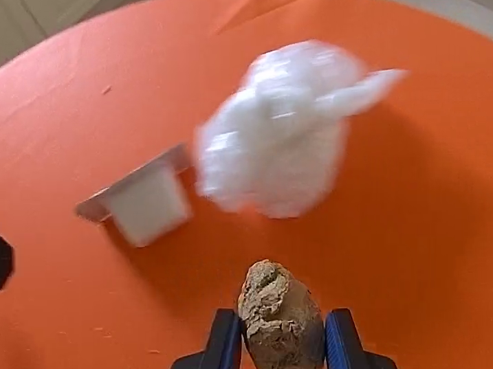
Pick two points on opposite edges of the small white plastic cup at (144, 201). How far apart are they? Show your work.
Real size ≈ 2.7 cm
Edge pixels: (128, 174), (165, 234)
Size in pixels = √((165 − 128)² + (234 − 174)²) = 70 px
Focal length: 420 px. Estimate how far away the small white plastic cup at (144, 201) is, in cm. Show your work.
Distance from the camera = focal length × real size ÷ size in pixels = 420 × 2.7 ÷ 70 = 16.2 cm
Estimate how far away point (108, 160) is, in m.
0.186
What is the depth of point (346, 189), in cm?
16.4
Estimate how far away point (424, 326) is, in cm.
14.0
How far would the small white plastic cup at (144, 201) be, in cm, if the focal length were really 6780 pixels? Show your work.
Distance from the camera = focal length × real size ÷ size in pixels = 6780 × 2.7 ÷ 70 = 261.5 cm
